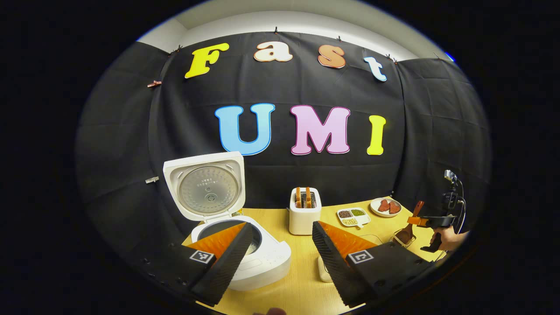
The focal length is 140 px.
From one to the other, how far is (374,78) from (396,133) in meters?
0.488

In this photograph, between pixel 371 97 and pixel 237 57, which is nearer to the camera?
pixel 237 57

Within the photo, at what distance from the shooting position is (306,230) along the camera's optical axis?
19.40 inches

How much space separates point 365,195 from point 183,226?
1351 mm

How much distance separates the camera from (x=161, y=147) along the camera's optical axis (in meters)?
0.671

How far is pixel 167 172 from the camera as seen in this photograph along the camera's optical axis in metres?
0.272

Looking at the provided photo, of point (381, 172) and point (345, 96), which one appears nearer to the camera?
point (345, 96)

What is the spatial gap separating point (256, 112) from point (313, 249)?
0.772 meters

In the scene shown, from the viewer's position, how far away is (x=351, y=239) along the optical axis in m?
0.090

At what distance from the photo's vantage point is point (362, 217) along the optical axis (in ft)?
1.853

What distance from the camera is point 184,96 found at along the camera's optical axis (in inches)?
25.07

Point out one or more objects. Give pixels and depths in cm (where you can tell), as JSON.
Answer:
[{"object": "plate", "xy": [385, 206], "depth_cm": 60.0}, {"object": "white toaster", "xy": [305, 212], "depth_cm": 47.7}, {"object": "clear container", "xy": [404, 237]}, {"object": "rice cooker", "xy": [258, 257], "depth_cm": 23.6}, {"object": "desk", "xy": [301, 288]}]

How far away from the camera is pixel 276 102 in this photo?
69.8 cm

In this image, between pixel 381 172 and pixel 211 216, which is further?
pixel 381 172

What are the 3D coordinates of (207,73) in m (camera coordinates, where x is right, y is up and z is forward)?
(-0.455, 0.604, 0.622)

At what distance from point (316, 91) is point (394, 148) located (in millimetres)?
728

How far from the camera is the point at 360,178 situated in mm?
797

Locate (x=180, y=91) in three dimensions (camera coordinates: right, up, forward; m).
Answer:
(-0.646, 0.496, 0.623)
